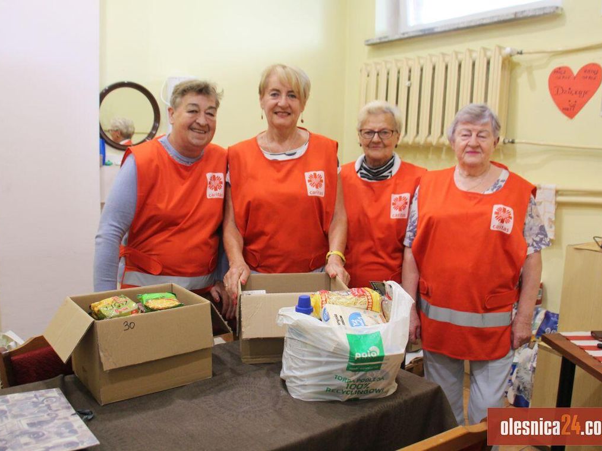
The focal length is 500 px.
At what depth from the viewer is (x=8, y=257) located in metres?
2.51

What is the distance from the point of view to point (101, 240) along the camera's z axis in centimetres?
168

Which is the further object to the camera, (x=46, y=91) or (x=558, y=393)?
(x=46, y=91)

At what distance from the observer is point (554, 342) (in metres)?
1.72

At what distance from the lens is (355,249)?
213 centimetres

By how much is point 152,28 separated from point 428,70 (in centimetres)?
183

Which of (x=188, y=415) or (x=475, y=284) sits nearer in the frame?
(x=188, y=415)

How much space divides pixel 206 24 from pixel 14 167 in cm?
155

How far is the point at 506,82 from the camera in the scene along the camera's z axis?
308 centimetres

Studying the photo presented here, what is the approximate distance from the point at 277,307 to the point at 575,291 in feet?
5.27

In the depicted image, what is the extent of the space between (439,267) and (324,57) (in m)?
2.57

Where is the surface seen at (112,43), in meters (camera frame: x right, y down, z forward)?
(-1.09, -1.06, 2.88)

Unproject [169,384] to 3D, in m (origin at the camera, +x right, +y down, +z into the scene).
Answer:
(-0.31, 0.37, 1.17)

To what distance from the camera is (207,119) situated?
1780 millimetres

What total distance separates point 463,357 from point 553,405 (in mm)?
844

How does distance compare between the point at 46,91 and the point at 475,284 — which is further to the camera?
the point at 46,91

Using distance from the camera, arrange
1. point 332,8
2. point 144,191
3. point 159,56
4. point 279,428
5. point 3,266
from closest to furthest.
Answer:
point 279,428 < point 144,191 < point 3,266 < point 159,56 < point 332,8

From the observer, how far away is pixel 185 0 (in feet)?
10.4

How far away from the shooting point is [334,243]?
1.88 meters

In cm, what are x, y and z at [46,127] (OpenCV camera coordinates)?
(-130, -50, 253)

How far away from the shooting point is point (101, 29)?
2825mm

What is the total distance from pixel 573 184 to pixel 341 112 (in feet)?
6.24

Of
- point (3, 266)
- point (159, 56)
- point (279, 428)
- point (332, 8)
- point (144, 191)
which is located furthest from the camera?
point (332, 8)
